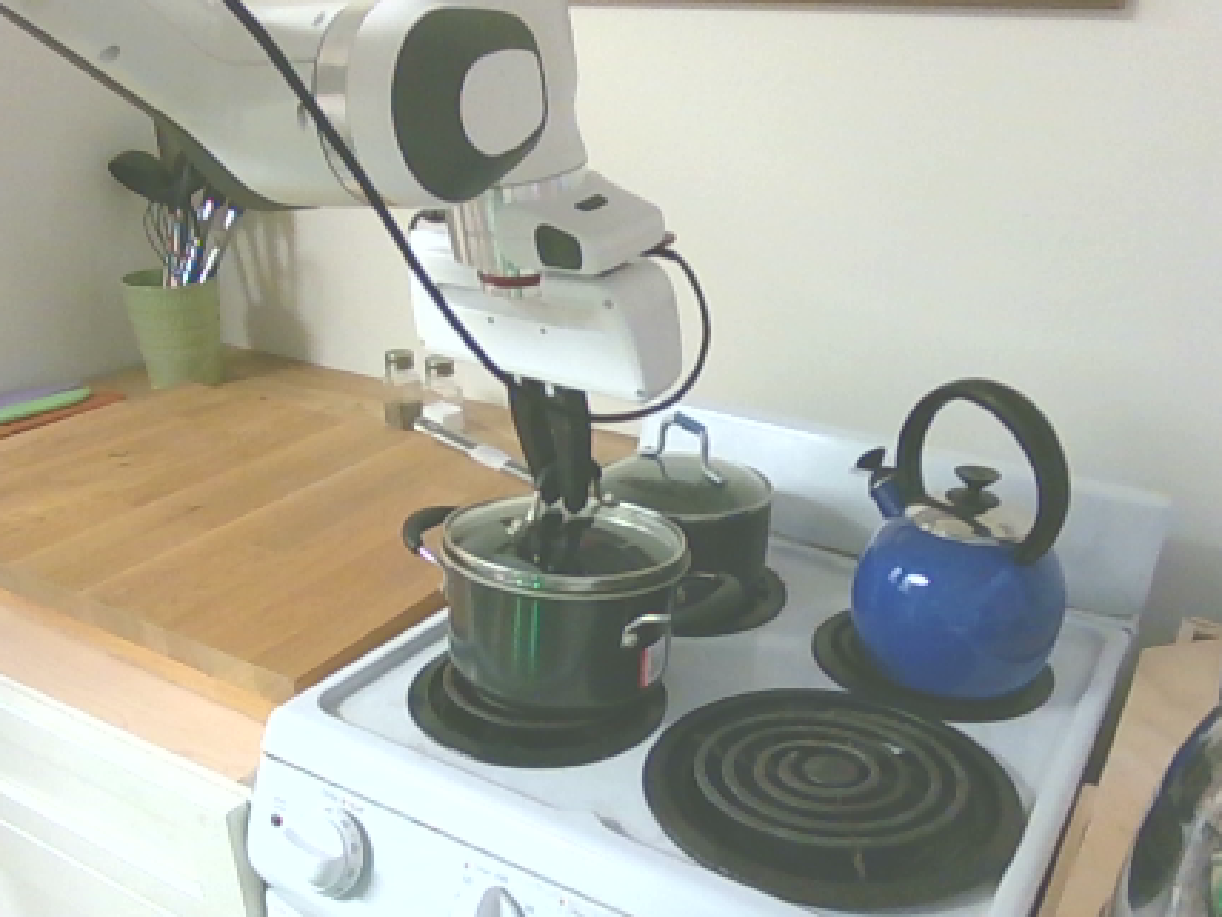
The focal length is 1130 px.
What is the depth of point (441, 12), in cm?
51.0
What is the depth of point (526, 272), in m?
0.651
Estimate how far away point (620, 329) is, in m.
0.624
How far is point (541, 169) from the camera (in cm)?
61.1
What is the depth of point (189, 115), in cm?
54.6
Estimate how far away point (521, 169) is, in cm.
60.7
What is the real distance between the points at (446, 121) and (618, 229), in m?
0.124
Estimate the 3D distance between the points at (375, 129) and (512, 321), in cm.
18.5
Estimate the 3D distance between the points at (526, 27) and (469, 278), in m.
0.171
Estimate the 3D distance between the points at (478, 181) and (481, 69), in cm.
4.9
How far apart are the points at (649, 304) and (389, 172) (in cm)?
16.3
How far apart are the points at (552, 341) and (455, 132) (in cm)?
17.0
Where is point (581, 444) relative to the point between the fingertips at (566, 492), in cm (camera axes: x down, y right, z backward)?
-2.8, 1.0, 3.0
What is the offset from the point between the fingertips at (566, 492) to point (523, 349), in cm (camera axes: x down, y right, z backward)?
-7.9, -2.5, 7.5
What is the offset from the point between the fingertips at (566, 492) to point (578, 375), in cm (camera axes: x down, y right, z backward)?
-5.9, 0.9, 9.6
